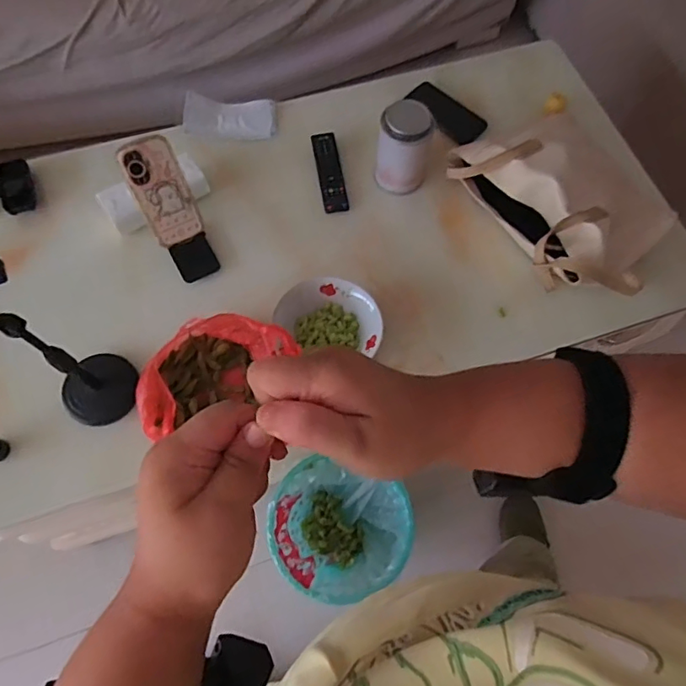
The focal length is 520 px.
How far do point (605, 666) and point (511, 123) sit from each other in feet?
3.296

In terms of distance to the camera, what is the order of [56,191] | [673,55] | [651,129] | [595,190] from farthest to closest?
[651,129], [673,55], [56,191], [595,190]

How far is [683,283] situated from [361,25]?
1.068 m

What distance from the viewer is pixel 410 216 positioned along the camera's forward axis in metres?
0.927

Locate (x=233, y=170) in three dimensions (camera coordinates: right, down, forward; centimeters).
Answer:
(-20.3, -31.8, 96.3)

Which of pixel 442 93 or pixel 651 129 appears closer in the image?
pixel 442 93

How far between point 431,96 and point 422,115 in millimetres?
198

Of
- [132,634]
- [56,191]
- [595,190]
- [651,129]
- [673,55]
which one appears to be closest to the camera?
[132,634]

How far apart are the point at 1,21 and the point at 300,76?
0.734 m

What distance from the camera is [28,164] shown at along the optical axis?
93.6cm

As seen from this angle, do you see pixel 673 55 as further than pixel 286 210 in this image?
Yes

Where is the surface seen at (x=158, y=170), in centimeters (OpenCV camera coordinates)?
(-27.5, -25.7, 77.8)

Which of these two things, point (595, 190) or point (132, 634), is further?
point (595, 190)

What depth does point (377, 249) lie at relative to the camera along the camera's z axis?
3.015ft

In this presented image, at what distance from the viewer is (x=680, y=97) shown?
54.73 inches

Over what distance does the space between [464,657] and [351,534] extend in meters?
0.913

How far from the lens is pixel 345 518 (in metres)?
1.108

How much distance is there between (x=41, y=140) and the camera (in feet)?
4.644

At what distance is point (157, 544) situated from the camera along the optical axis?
0.775 ft

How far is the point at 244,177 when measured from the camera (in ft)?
3.137

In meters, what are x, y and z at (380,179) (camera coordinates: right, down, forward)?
(0.067, -0.294, 0.935)

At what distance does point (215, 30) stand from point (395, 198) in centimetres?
79.6

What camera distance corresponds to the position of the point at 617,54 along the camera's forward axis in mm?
1519
